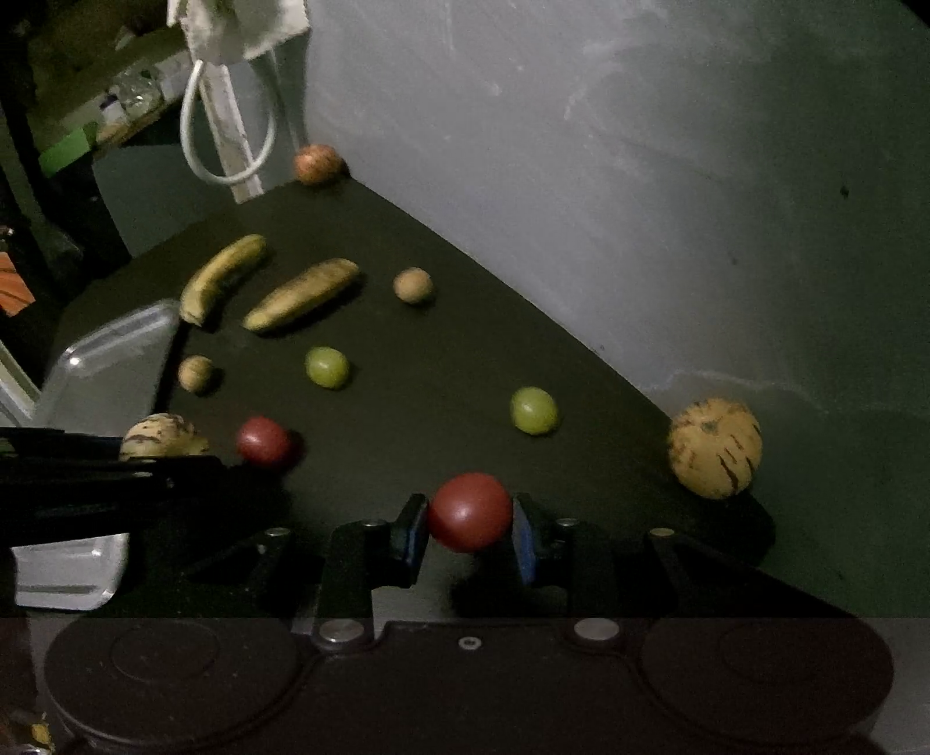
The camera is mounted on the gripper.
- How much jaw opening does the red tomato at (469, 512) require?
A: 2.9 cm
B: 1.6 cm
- A
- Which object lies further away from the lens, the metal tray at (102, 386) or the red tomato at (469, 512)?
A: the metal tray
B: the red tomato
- A
